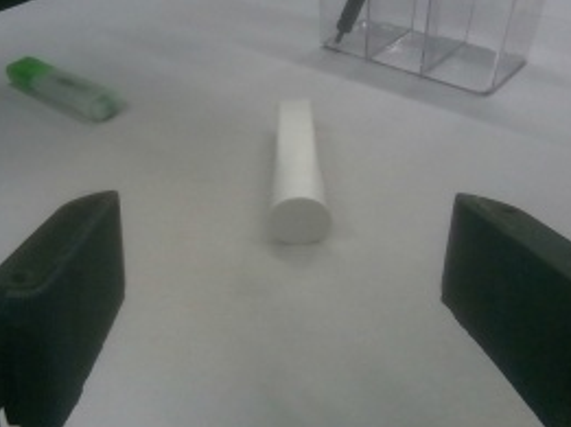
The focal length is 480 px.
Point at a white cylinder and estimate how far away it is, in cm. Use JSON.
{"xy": [300, 215], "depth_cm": 20.0}
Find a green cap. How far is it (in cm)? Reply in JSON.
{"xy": [27, 68], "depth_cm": 35.2}
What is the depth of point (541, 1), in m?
0.272
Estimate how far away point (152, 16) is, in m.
0.438
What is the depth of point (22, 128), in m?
0.315
